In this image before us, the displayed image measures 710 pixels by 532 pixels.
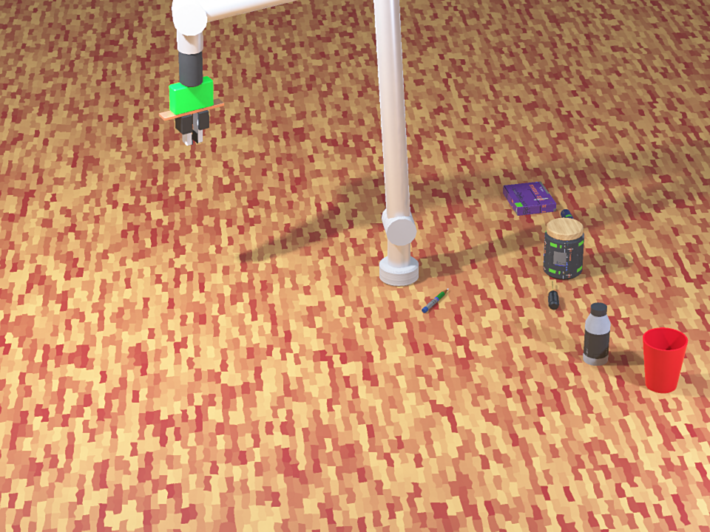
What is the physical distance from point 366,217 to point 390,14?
0.642 meters

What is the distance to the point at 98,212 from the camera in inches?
145.72

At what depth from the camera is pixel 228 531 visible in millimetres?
2728

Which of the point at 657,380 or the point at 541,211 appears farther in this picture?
the point at 541,211

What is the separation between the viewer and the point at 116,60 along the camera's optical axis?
4.455 meters

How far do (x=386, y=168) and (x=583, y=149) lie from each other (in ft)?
2.637

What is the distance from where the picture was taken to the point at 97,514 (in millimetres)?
2770

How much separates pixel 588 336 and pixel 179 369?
75.4 centimetres

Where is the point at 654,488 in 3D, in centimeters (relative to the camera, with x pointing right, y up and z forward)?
(49.4, -36.8, 281.4)

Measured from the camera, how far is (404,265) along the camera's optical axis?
11.153 ft

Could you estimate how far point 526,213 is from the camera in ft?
12.031

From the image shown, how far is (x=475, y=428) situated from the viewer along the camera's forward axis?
2970 mm

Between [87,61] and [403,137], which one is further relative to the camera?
[87,61]

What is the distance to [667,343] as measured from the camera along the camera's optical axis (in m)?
3.078

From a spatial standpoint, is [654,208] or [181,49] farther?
[654,208]

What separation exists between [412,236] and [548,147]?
2.382 ft

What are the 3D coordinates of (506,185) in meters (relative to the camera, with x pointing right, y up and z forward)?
(0.332, 0.176, 3.745)
